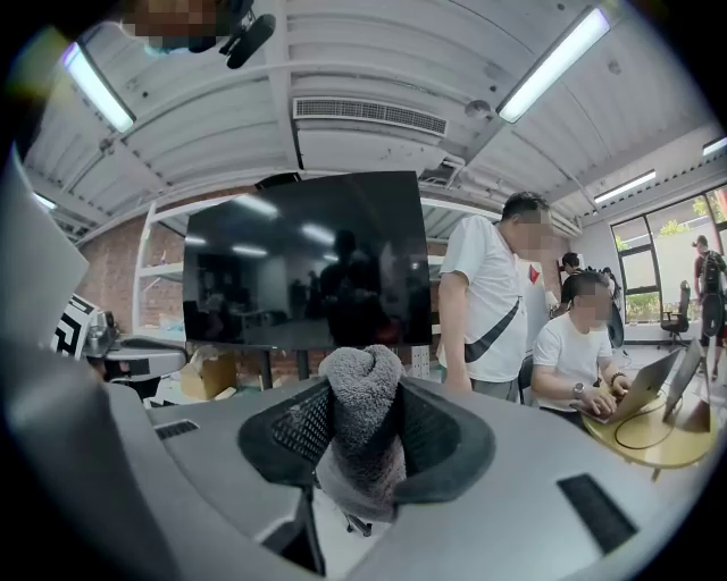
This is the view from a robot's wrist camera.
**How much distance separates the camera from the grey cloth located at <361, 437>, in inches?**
Somewhere near 3 inches.

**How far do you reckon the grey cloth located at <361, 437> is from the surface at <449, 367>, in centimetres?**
My estimate is 46 centimetres.

